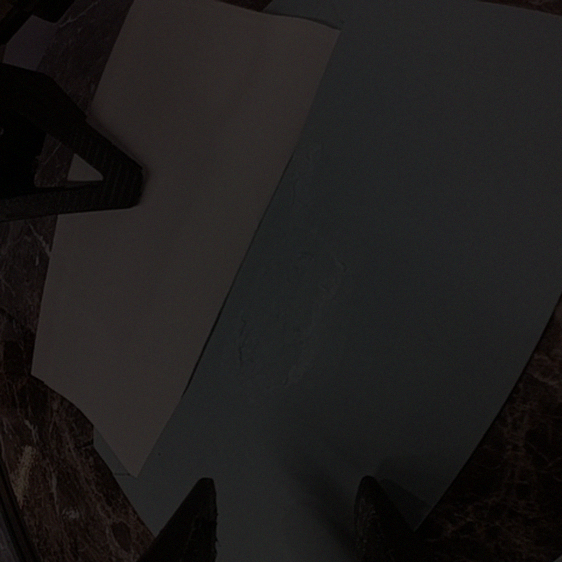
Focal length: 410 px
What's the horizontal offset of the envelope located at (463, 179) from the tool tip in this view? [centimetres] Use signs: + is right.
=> 4.4
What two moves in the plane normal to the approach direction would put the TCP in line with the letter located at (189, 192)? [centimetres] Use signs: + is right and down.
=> -3.5, -5.7
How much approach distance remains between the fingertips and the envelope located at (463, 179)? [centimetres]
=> 3.3
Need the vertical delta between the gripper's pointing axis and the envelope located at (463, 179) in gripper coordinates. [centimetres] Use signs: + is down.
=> -7.1
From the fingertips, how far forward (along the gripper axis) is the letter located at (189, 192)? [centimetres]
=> 8.1
